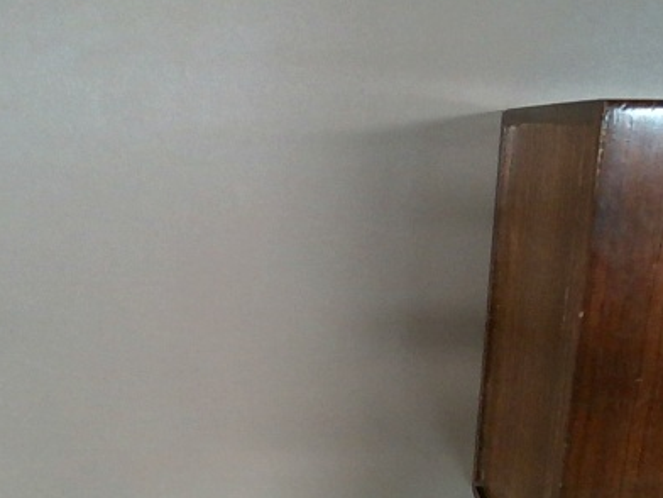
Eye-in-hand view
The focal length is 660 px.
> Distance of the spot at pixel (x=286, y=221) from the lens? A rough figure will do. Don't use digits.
Fifty-seven centimetres.
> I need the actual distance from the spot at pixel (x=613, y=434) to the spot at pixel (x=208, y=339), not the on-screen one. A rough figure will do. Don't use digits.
Thirty-five centimetres.
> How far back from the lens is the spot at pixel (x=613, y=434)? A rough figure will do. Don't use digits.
Thirty-eight centimetres.
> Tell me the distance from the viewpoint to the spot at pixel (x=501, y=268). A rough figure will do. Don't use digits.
Fifty-five centimetres.
